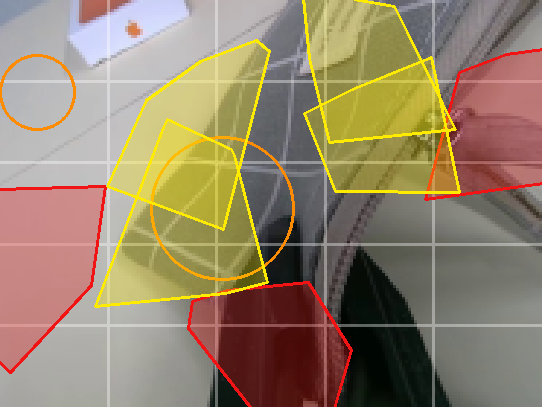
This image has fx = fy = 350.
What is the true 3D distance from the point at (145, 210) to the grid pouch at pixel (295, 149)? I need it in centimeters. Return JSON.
{"answer_cm": 8.0}
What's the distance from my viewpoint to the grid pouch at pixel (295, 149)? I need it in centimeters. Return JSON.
{"answer_cm": 11.2}
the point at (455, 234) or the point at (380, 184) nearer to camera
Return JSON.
{"answer": "point at (380, 184)"}
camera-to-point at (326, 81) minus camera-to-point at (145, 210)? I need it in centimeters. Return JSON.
{"answer_cm": -4.7}
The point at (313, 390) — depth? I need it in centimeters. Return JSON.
{"answer_cm": 6.1}
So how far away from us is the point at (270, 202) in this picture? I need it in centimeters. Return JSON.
{"answer_cm": 11.3}
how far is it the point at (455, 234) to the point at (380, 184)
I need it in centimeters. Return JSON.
{"answer_cm": 5.6}
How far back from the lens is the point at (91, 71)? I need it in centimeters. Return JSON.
{"answer_cm": 28.0}
